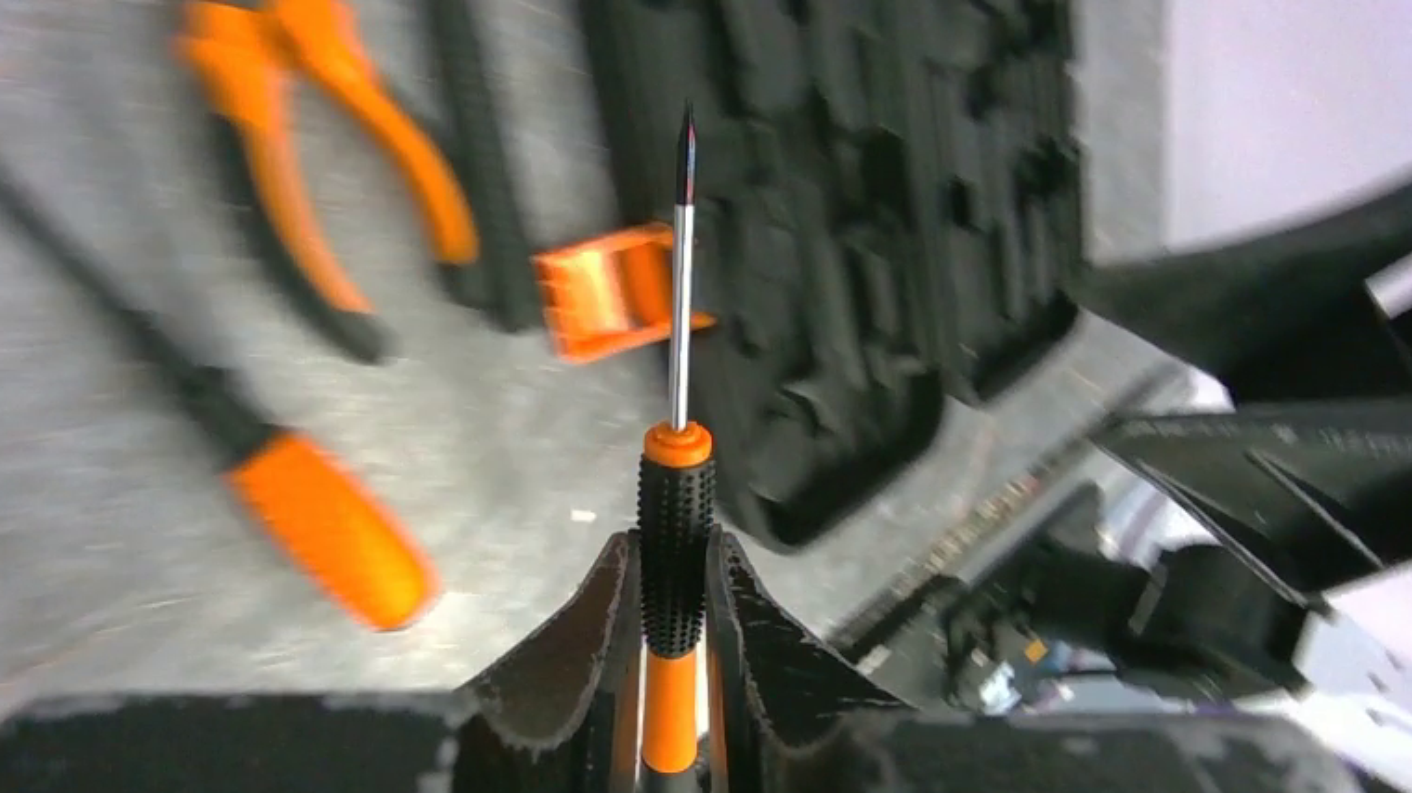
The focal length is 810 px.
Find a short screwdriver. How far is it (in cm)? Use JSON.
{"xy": [675, 463], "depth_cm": 12.9}
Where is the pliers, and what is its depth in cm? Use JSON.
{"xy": [270, 41], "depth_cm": 19.5}
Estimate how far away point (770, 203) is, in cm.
32.3
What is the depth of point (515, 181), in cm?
24.9
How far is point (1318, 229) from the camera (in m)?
0.244
